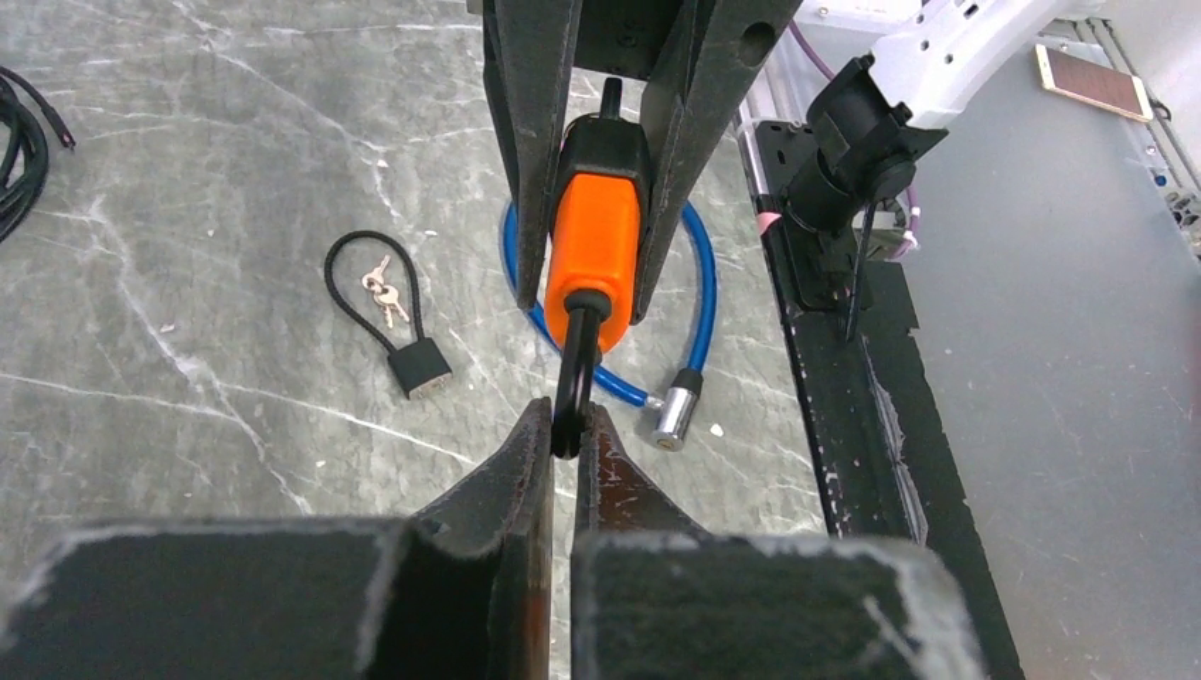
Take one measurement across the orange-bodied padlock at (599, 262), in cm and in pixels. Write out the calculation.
True span ≈ 1.8 cm
Edges: (551, 257), (634, 267)
Apparent span = √((634 − 551)² + (267 − 257)²) = 84 px
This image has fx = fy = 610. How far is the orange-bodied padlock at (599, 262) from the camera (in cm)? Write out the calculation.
Distance = focal length × true span / apparent span = 610 × 1.8 / 84 = 13.1 cm
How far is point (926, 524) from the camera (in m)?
0.457
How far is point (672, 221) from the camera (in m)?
0.159
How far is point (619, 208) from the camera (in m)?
0.133
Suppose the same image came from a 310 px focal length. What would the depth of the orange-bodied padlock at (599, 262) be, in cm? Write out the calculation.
Distance = focal length × true span / apparent span = 310 × 1.8 / 84 = 6.6 cm
